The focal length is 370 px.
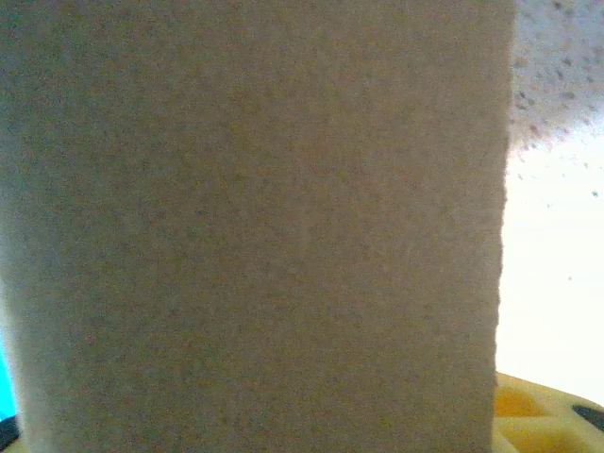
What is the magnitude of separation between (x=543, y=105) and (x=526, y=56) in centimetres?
1.7

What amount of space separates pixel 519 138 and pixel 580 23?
0.138ft

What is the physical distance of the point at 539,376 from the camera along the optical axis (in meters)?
0.235

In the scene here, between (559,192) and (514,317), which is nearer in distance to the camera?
(559,192)

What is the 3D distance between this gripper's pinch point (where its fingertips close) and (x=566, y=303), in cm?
14.4

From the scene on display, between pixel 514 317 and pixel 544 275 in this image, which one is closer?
pixel 544 275

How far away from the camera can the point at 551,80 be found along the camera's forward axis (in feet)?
0.361

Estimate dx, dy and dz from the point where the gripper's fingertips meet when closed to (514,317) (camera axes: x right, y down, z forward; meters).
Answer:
(0.121, 0.016, 0.120)

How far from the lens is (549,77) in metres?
0.110

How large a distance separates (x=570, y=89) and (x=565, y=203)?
4.6cm

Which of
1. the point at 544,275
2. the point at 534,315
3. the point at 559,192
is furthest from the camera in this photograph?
the point at 534,315

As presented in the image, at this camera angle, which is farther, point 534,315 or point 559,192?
point 534,315

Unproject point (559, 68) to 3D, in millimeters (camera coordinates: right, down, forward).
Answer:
(74, -47, 106)

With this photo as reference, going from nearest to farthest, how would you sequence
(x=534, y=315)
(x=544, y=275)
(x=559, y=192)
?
(x=559, y=192) → (x=544, y=275) → (x=534, y=315)

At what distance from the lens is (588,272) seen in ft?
0.486

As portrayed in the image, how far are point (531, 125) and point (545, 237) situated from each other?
5.3cm

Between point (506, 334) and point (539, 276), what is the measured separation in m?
0.076

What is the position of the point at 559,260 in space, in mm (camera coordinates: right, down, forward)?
(109, 13, 156)

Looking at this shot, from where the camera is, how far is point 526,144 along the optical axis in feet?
0.431

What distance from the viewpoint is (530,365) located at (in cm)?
23.5

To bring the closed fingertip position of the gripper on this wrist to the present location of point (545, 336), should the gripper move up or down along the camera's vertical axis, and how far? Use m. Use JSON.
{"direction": "down", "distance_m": 0.024}

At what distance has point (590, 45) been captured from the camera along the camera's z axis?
9.7 centimetres

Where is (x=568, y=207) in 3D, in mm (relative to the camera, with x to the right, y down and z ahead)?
(98, -9, 135)

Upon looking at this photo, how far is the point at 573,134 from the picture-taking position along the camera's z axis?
4.56 inches

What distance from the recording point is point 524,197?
148 mm
